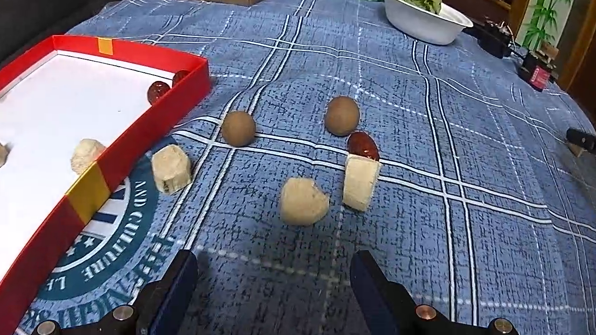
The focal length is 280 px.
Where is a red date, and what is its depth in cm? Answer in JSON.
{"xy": [363, 145], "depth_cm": 16.2}
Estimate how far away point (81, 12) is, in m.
0.814
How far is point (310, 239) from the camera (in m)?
0.138
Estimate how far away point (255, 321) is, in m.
0.112
